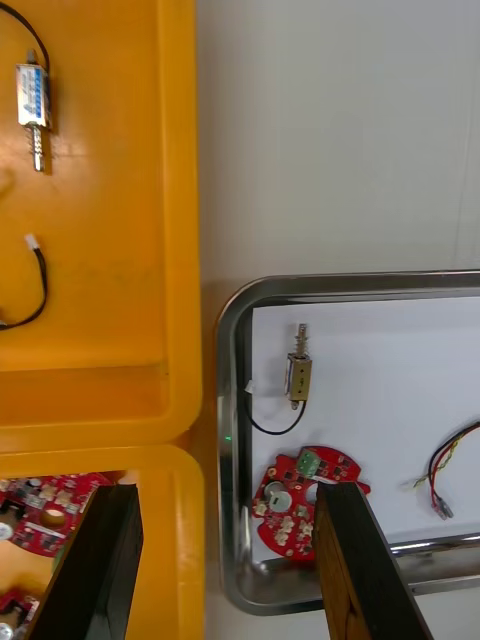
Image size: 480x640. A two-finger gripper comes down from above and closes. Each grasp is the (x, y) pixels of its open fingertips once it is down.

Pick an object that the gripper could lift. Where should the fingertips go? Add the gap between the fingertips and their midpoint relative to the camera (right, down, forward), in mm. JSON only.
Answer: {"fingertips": [[270, 367], [320, 367]], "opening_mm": 36, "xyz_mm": [46, 40, 277]}

